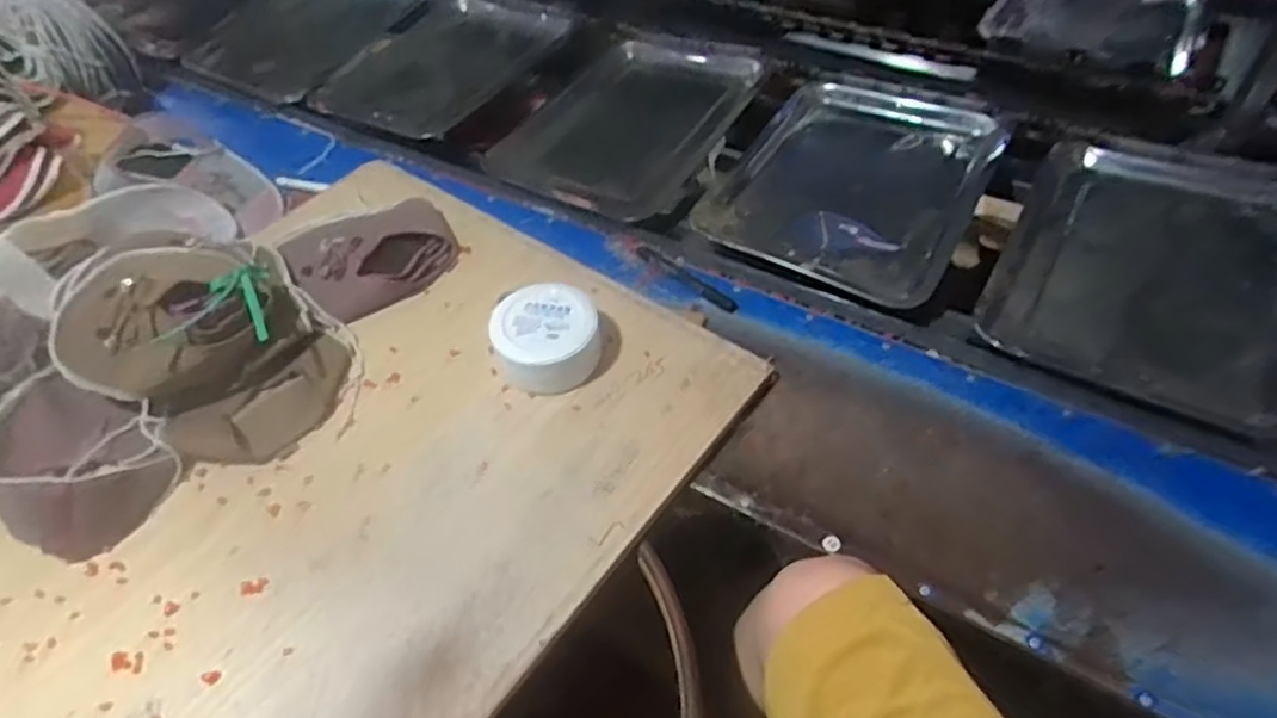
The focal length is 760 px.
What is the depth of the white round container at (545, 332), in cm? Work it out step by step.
Edges: (488, 337), (602, 337)
Actual size ≈ 11.2 cm
Size in pixels = 602 − 488 = 114 px
Depth = focal length × actual size / size in pixels = 760 × 11.2 / 114 = 74.7 cm
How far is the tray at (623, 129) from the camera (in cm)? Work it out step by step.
Edges: (483, 167), (764, 63)
Actual size ≈ 39.3 cm
Size in pixels = √((764 − 483)² + (167 − 63)²) = 300 px
Depth = focal length × actual size / size in pixels = 760 × 39.3 / 300 = 99.6 cm
